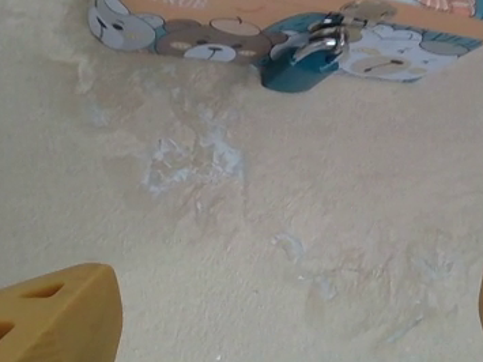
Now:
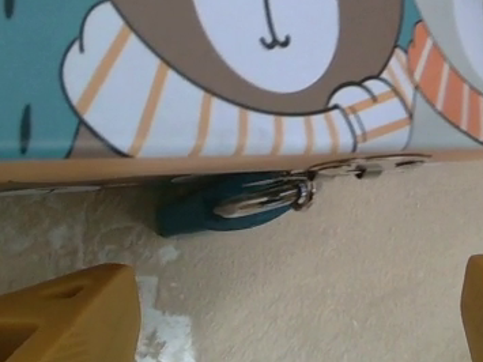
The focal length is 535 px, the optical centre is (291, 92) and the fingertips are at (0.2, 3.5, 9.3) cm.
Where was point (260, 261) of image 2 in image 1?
[286, 133]
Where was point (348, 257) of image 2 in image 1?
[344, 146]
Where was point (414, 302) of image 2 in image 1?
[390, 185]
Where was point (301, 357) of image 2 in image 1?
[309, 193]
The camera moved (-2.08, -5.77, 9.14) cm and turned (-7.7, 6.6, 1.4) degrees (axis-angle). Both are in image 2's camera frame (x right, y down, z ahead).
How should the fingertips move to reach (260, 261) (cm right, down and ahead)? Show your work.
In image 1: (286, 133)
Lens distortion: small
Without the rotation = (286, 133) rotated by (7.7, -6.6, -1.4) degrees = (224, 62)
Disparity in y = 62 - 261 = -199 px
Pixels from centre = 62 - 92 = -30 px
Depth = (focal length · move down - pixels from centre · move ahead) / disparity = (535 · (-5.77) - (-30) · 9.14) / (-199) = (-3086.95 - (-274.2)) / (-199) = -2812.75 / (-199) = 14.1 cm
Right of the camera = (x - centre x) · depth / focal length = (260 - 291) · 14.1 / 535 = -0.8 cm
Down from the camera = (y - centre y) · depth / focal length = (261 - 92) · 14.1 / 535 = 4.5 cm
Offset = (right, down, depth) - fingertips = (-0.8, 4.5, 14.1) - (0.2, 3.5, 9.3) = (-1.0, 1.0, 4.8) cm
Between the fingers? no
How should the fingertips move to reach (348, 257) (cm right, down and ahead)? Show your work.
In image 1: (344, 146)
Lens distortion: small
Without the rotation = (344, 146) rotated by (7.7, -6.6, -1.4) degrees = (282, 73)
Disparity in y = 73 - 257 = -184 px
Pixels from centre = 73 - 92 = -19 px
Depth = (focal length · move down - pixels from centre · move ahead) / disparity = (535 · (-5.77) - (-19) · 9.14) / (-184) = (-3086.95 - (-173.66)) / (-184) = -2913.29 / (-184) = 15.8 cm
Right of the camera = (x - centre x) · depth / focal length = (348 - 291) · 15.8 / 535 = 1.7 cm
Down from the camera = (y - centre y) · depth / focal length = (257 - 92) · 15.8 / 535 = 4.9 cm
Offset = (right, down, depth) - fingertips = (1.7, 4.9, 15.8) - (0.2, 3.5, 9.3) = (1.5, 1.4, 6.5) cm
Between the fingers? no
